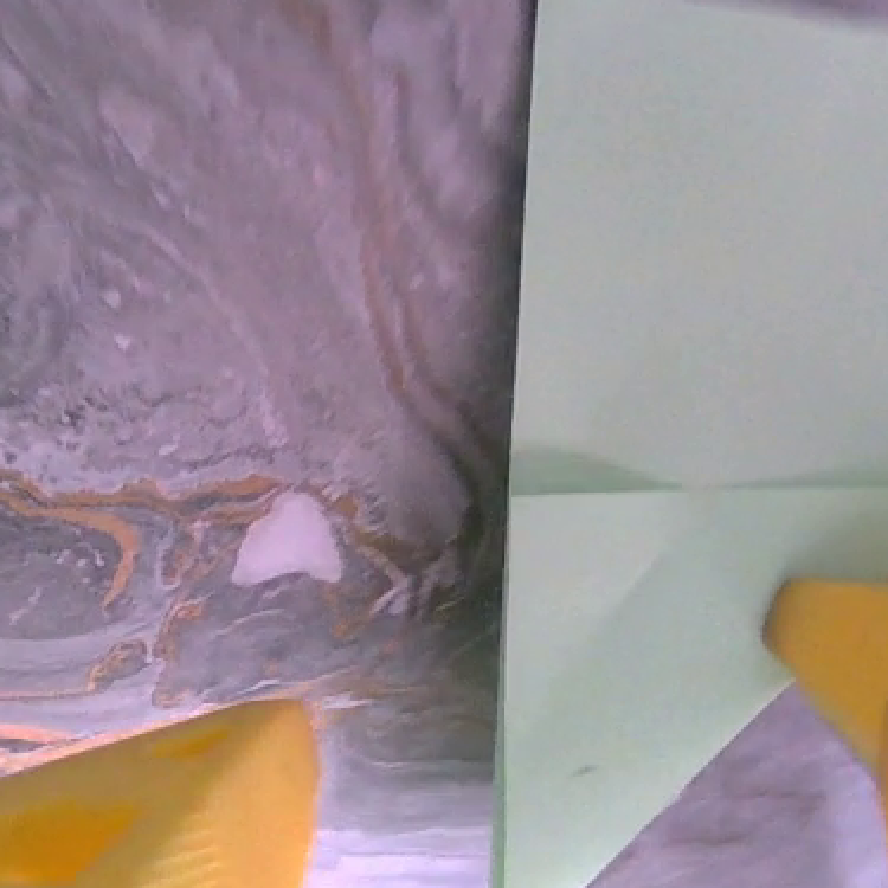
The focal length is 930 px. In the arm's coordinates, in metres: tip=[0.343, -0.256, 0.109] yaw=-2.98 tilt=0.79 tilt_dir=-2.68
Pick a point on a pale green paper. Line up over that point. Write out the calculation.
Pale green paper: pixel (744, 384)
Where the gripper would land: (214, 514)
Error right in the picture ~ 0.113 m
Error up in the picture ~ 0.009 m
Picture right, in the arm's axes = (cos(yaw), sin(yaw)) = (cos(-2.98), sin(-2.98)) = (-0.987, -0.161)
Picture up, in the arm's axes = (-sin(yaw), cos(yaw)) = (0.161, -0.987)
Move = error right * picture right + error up * picture up = 0.113 * (-0.987, -0.161) + 0.009 * (0.161, -0.987) = (-0.110, -0.027) m
Target = tip + move = (0.343, -0.256) + (-0.110, -0.027) = (0.233, -0.283) m
Length of the move = sqrt((-0.110)**2 + (-0.027)**2) = 0.113 m
Lined up to begin with (within 0.02 m)? 0.113 >= 0.02, so no
